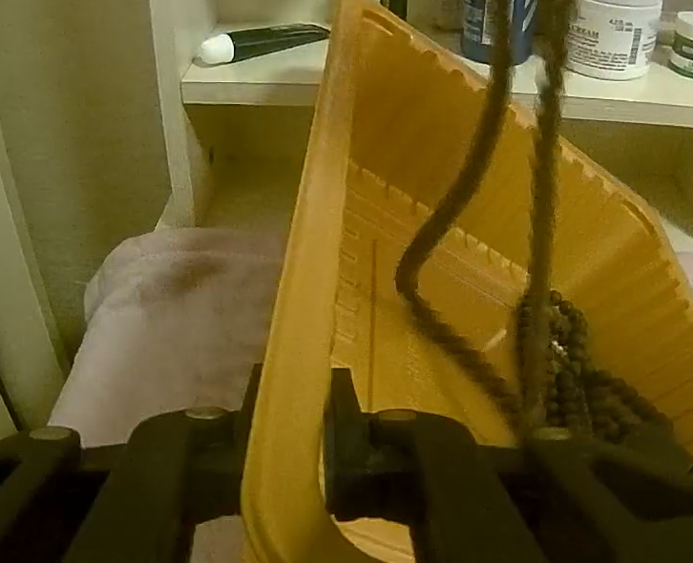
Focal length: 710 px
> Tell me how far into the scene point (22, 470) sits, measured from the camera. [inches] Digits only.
3.1
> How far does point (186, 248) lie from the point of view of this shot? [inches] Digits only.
15.3
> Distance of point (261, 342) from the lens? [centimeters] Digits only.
33.8
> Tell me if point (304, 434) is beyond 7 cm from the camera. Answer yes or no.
Yes.
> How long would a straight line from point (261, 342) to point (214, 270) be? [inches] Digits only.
2.4
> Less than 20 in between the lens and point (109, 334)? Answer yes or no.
Yes.
